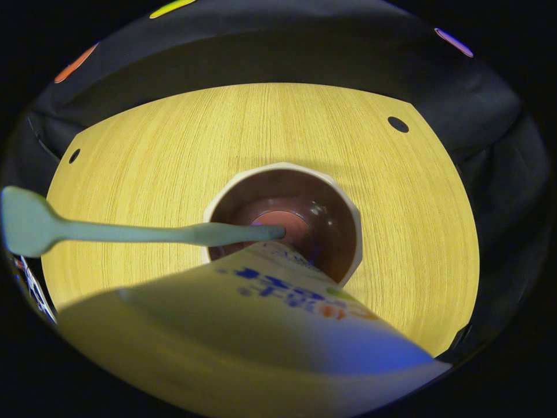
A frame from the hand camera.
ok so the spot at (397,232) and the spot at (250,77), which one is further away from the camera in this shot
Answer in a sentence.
When the spot at (397,232) and the spot at (250,77) are compared by camera distance, the farther is the spot at (250,77).
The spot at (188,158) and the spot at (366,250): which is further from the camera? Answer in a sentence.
For the spot at (188,158) versus the spot at (366,250), the deeper object is the spot at (188,158).
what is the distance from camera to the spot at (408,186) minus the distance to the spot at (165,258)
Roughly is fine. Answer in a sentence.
The depth gap between the spot at (165,258) and the farther spot at (408,186) is 5 cm.
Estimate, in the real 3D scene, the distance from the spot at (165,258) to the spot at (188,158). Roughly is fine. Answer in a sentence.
The straight-line distance between the spot at (165,258) and the spot at (188,158) is 14 cm.
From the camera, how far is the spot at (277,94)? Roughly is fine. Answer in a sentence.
The spot at (277,94) has a depth from the camera of 25 cm.
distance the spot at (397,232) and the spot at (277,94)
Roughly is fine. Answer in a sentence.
The direct distance between the spot at (397,232) and the spot at (277,94) works out to 29 cm.
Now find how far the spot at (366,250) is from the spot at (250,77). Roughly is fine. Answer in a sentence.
The spot at (366,250) lies at a distance from the spot at (250,77) of about 34 cm.
